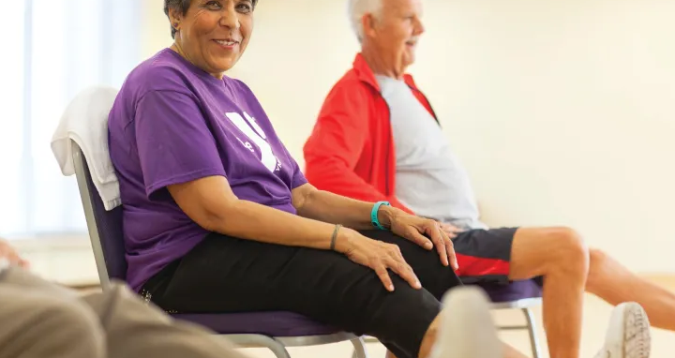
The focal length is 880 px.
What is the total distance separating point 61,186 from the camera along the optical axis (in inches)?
240

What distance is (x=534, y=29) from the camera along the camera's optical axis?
7902 millimetres

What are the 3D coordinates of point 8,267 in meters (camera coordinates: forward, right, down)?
(1.09, -0.40, 0.11)

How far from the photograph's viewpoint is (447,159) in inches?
96.9

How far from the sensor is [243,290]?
1.52 metres

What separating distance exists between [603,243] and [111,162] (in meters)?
6.78

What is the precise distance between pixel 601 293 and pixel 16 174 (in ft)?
13.9

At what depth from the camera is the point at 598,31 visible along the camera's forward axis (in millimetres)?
7833

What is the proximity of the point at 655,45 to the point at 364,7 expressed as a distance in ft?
18.8

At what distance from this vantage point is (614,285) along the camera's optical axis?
86.8 inches

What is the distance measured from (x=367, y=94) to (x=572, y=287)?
818 mm

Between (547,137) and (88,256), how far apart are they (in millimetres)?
4056

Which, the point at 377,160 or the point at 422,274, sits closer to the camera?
the point at 422,274

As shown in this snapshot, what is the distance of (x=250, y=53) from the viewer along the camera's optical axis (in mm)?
8131

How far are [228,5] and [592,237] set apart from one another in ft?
21.4

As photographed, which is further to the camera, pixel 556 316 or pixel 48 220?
pixel 48 220

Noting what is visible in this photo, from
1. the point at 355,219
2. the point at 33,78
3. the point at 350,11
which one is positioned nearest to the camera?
the point at 355,219

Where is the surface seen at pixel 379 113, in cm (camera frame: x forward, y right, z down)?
(246, 12, -18)

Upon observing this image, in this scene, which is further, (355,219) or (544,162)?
(544,162)

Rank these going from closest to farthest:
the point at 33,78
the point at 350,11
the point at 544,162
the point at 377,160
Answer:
the point at 377,160 < the point at 350,11 < the point at 33,78 < the point at 544,162

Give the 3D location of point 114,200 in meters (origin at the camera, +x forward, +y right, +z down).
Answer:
(1.61, -0.41, 0.04)

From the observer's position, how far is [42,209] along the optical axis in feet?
19.4

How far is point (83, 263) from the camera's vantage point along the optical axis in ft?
21.0
